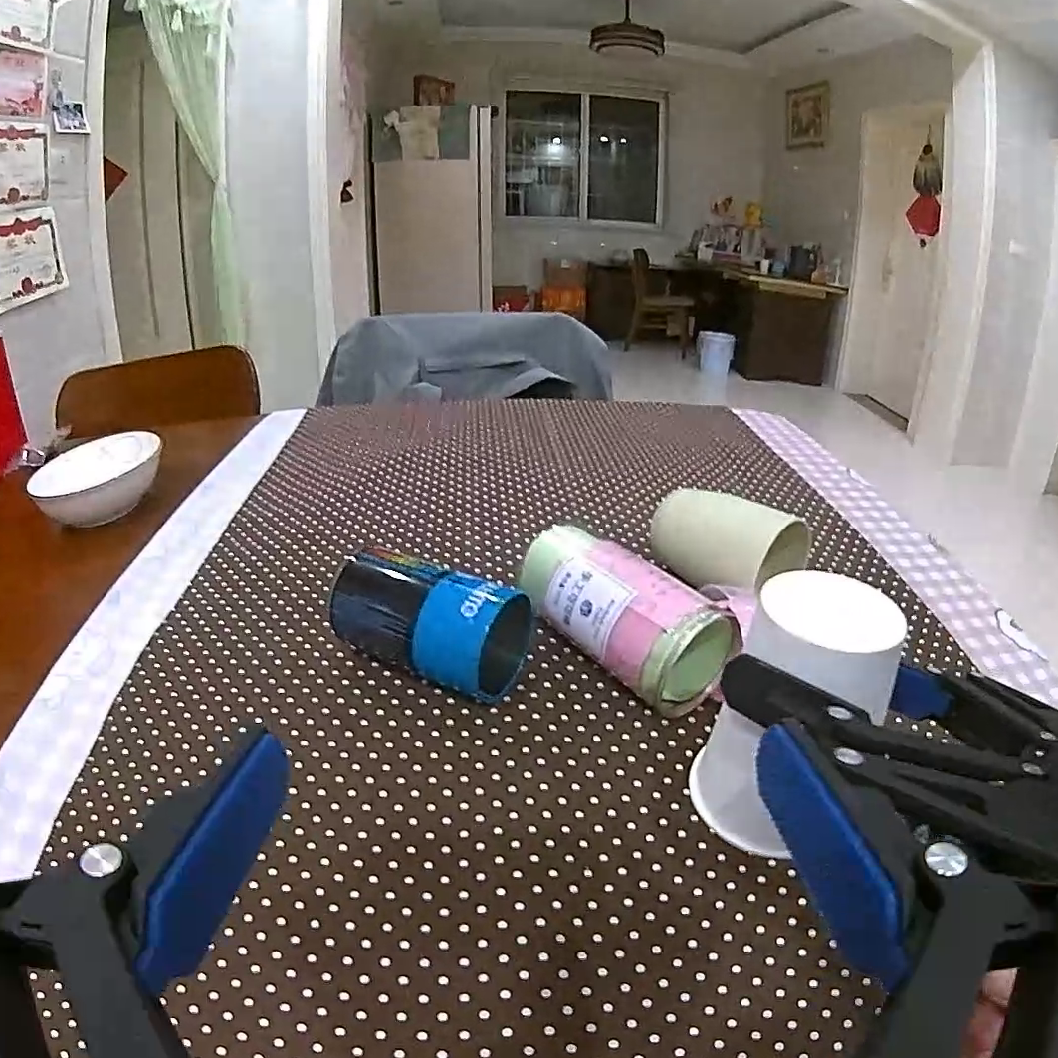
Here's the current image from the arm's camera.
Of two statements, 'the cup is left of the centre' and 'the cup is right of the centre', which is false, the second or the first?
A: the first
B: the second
A
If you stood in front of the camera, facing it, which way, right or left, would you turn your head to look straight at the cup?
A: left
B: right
A
